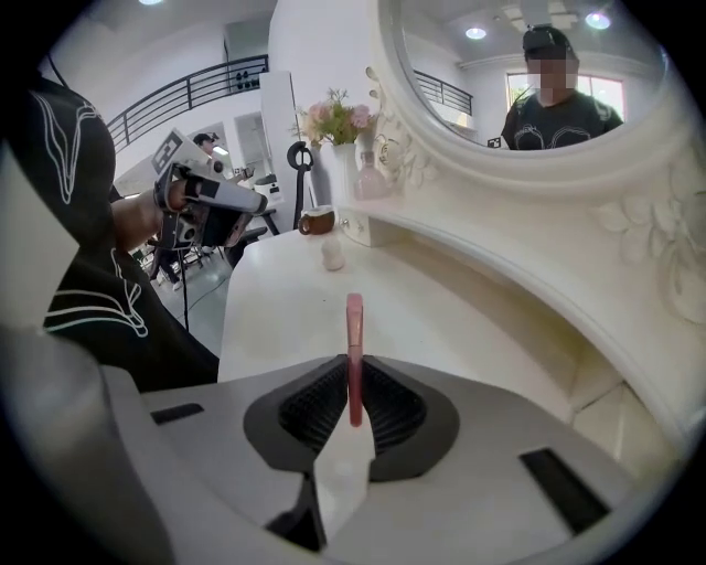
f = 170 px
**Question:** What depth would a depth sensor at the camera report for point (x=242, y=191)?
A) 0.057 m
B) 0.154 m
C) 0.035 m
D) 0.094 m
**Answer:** B

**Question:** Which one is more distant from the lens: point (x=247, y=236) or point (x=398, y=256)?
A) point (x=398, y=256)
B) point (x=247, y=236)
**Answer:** B

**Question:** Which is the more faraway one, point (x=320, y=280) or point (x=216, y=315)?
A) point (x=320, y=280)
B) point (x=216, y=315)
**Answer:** B

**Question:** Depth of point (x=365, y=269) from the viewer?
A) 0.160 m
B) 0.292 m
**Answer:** B

